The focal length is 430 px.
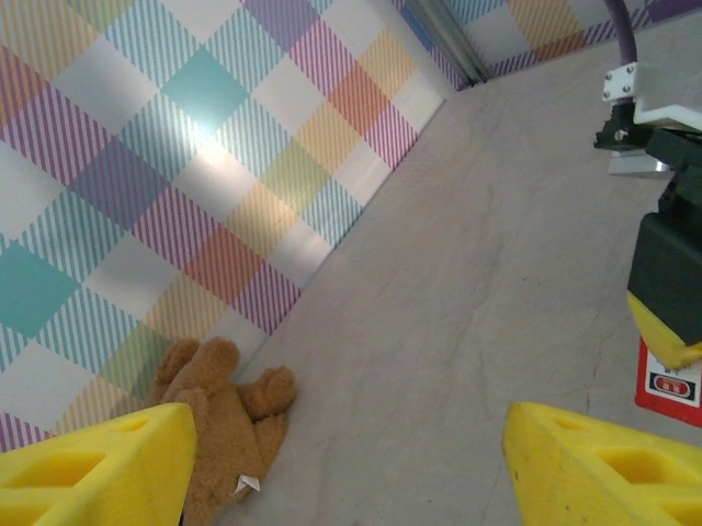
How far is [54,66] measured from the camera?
20.36 inches

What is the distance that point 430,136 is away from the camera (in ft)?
2.40

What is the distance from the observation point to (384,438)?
381mm

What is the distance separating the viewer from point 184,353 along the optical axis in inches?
22.08

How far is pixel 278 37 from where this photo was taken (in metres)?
0.64

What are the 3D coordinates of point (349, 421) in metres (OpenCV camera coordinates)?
(0.004, 0.155, 0.425)

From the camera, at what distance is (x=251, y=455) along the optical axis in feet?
1.47

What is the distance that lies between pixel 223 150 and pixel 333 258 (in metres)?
0.23

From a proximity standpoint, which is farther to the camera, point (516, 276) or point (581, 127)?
point (581, 127)

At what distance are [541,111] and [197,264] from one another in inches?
19.88

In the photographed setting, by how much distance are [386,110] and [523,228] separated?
0.40 metres

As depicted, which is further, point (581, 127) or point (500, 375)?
point (581, 127)

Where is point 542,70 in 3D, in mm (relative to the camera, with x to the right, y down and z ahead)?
(281, -276, 608)

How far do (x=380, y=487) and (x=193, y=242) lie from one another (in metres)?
0.42

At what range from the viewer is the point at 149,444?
7.4 centimetres

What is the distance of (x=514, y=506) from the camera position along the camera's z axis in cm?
27.0

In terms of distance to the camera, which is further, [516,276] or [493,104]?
[493,104]

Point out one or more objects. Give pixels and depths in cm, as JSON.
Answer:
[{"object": "held padlock", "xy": [669, 384], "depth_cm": 20.1}]
